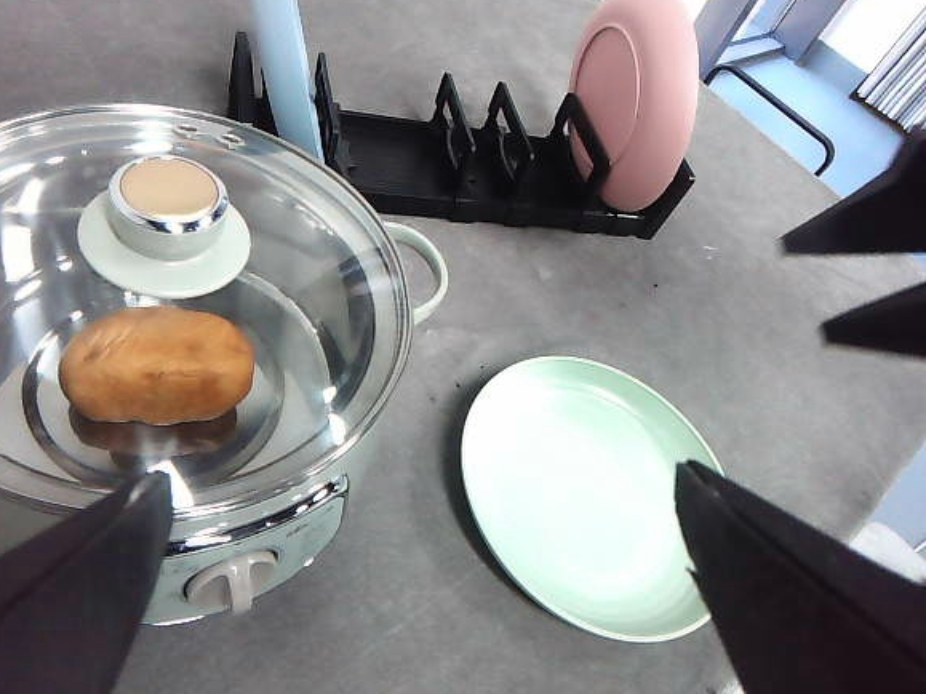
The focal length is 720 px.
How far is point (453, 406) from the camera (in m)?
0.528
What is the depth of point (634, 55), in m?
0.598
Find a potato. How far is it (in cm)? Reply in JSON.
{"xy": [146, 365], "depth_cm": 36.3}
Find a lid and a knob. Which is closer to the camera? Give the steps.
Lid: at (3, 287), depth ≈ 38.5 cm
Knob: at (231, 582), depth ≈ 30.2 cm
Depths: 30.2 < 38.5
Closer: knob
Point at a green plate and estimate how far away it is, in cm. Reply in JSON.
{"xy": [571, 450], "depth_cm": 53.1}
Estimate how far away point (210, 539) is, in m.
0.288
